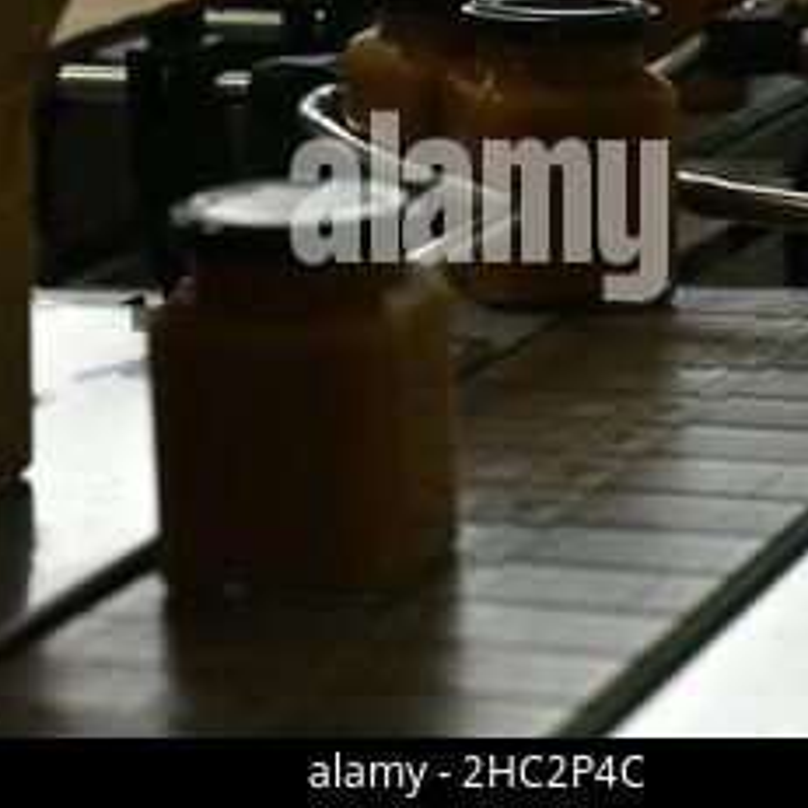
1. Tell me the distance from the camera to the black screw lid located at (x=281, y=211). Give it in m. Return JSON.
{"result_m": 1.30}
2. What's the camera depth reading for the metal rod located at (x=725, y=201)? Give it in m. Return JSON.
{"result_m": 1.63}
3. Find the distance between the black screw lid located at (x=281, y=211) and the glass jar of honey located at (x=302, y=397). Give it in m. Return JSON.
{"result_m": 0.05}
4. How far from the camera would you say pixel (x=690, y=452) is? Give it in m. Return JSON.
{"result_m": 1.44}
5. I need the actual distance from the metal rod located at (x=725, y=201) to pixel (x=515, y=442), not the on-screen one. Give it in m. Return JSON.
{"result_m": 0.19}
